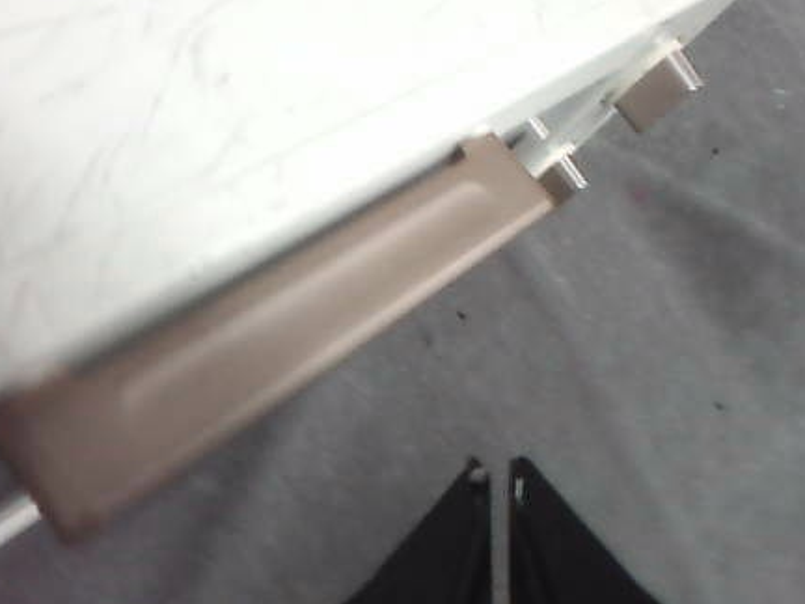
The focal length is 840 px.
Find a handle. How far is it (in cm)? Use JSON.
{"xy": [265, 338], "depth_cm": 17.2}
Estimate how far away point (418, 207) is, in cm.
20.3
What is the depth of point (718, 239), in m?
0.538
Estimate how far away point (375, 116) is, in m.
0.192
